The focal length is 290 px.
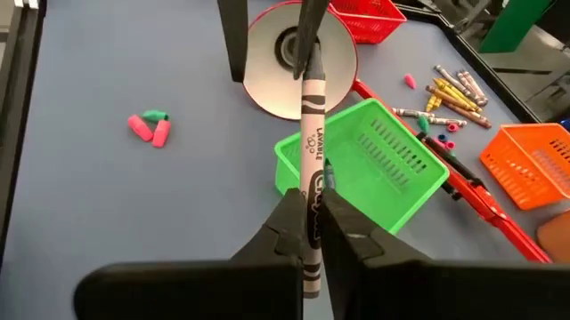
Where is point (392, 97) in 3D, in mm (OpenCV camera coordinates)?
(163, -93, 435)

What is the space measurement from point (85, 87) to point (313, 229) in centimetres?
28.3

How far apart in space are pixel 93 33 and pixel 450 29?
2.198 feet

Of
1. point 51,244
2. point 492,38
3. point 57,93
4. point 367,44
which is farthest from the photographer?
point 492,38

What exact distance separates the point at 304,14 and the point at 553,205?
0.499 m

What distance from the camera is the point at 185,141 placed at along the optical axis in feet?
0.907

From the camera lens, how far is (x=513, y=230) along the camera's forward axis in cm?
29.7

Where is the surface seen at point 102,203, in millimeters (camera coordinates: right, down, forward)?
(-140, 34, 222)

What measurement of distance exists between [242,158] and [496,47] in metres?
4.043

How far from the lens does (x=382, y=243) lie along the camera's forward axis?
6.7 centimetres

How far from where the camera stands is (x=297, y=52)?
0.097m

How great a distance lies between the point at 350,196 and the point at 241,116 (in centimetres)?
14.4

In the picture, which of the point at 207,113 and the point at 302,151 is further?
the point at 207,113

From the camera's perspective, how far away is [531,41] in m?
3.640

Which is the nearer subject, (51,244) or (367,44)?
(51,244)

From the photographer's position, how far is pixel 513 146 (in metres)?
0.368

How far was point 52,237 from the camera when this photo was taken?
19.9cm

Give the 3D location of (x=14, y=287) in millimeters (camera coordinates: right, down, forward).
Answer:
(-167, 80, 179)

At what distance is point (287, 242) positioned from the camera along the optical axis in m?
0.067

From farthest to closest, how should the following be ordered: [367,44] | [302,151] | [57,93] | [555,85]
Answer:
[555,85] > [367,44] > [57,93] > [302,151]

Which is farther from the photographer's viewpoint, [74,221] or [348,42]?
[348,42]

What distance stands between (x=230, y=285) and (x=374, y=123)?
0.311 m

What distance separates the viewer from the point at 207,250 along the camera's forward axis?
22.7 centimetres
